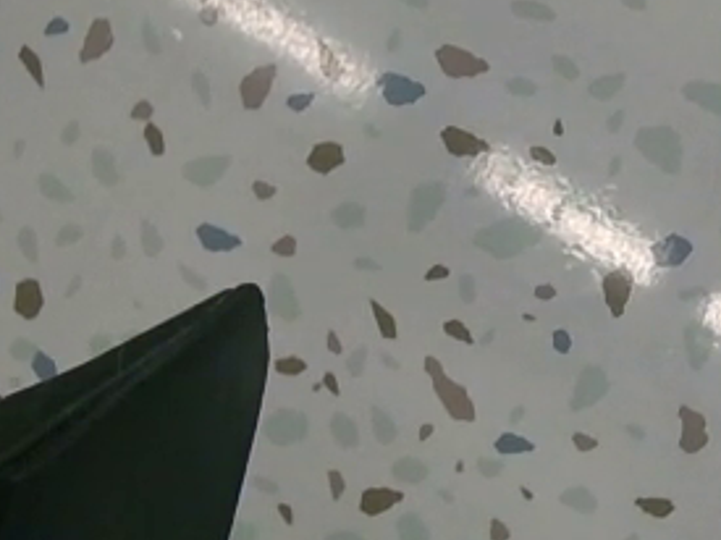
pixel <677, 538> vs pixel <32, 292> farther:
Pixel <32, 292>.
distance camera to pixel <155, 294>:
46.4 centimeters.
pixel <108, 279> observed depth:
47.1 centimeters.
